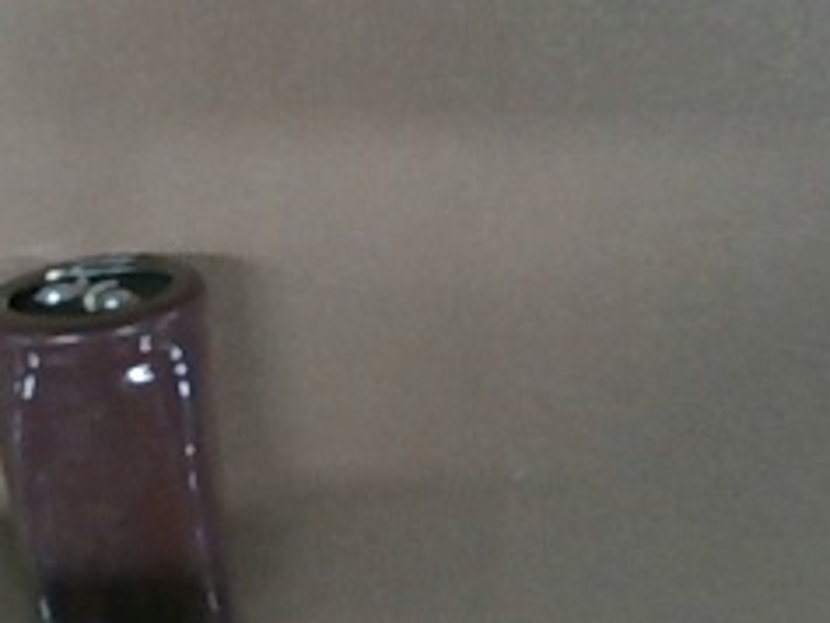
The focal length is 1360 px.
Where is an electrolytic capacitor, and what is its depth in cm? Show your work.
Pixel: (124, 509)
Edges: (23, 525), (214, 501)
Apparent size = √((214 - 23)² + (525 - 501)²) = 193 px
Physical size ≈ 2.4 cm
Distance = focal length · physical size / apparent size = 1360 · 2.4 / 193 = 16.9 cm
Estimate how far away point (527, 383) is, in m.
0.20
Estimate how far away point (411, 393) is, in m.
0.20
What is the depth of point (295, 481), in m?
0.20
